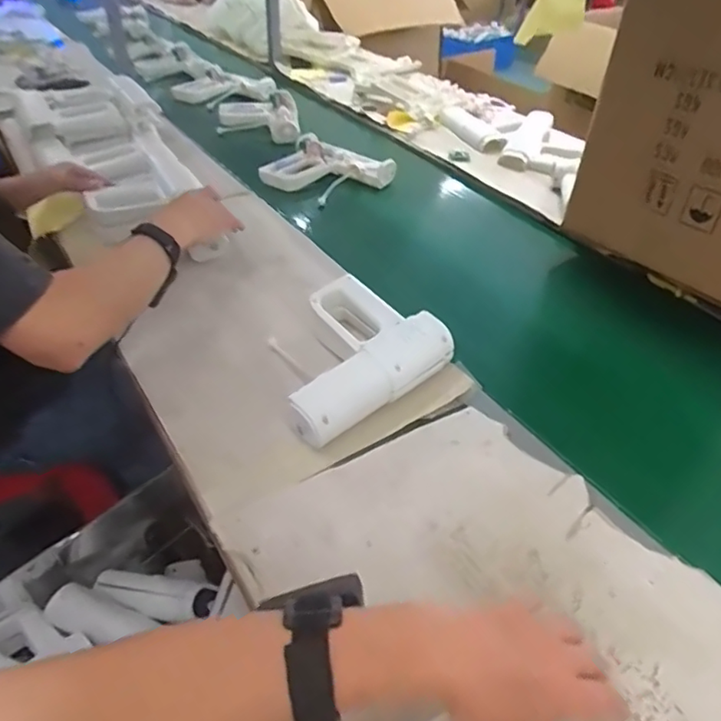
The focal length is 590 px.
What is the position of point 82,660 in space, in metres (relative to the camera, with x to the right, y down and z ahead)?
(-0.155, 0.168, 0.332)

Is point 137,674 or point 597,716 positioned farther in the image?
point 597,716

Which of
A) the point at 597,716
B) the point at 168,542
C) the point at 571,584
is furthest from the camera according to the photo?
the point at 168,542

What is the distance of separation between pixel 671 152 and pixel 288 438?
62.5cm

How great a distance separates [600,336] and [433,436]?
63.3cm

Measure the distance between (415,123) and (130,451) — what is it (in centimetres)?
100.7

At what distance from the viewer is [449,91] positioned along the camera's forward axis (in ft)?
5.163

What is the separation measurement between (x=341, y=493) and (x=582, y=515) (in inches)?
9.23

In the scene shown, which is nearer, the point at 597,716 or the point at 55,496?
the point at 597,716

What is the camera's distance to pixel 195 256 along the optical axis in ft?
3.080

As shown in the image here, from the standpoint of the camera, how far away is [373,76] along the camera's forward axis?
161.6 centimetres

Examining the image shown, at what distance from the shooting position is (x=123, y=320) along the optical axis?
702mm

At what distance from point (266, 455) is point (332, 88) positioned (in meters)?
1.401

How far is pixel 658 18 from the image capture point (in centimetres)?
74.1

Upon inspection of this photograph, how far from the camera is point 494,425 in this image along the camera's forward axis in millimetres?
667

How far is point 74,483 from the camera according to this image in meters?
1.176

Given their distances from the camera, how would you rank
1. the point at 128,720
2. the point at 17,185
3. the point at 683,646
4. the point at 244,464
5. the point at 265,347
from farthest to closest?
the point at 17,185 → the point at 265,347 → the point at 244,464 → the point at 683,646 → the point at 128,720

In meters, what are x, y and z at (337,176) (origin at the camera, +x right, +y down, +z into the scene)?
(-0.049, -0.382, 1.234)

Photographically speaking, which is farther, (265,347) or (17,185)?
(17,185)

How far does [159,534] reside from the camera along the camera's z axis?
1.144 m

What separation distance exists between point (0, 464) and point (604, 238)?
1012mm

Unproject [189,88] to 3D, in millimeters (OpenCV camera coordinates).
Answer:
(-489, -779, 1700)

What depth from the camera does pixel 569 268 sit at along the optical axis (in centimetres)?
108.7
